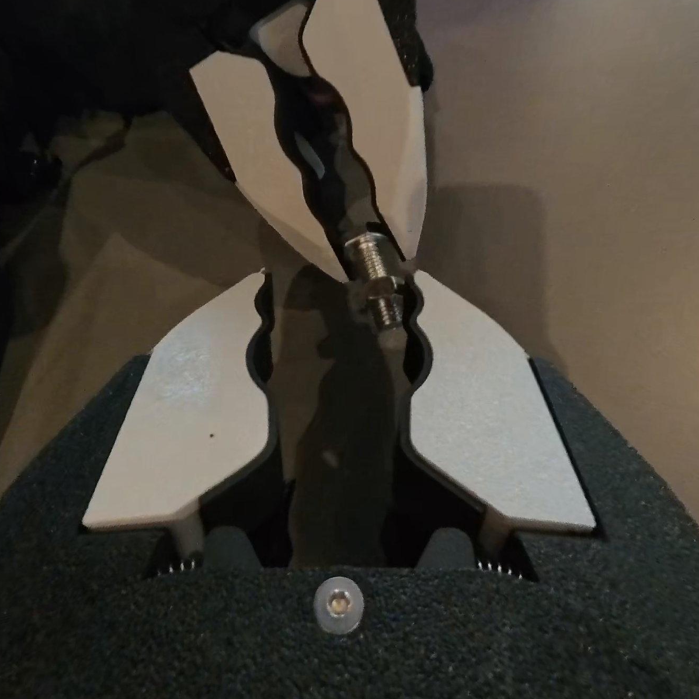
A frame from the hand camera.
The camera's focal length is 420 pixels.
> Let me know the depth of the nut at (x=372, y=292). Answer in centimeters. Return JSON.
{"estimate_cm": 13.8}
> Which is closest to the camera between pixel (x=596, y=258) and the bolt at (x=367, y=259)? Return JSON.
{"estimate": "bolt at (x=367, y=259)"}
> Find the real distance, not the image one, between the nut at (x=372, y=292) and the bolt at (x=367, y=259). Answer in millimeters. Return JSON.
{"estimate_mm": 12}
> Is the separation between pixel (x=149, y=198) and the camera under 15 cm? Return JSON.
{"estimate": false}
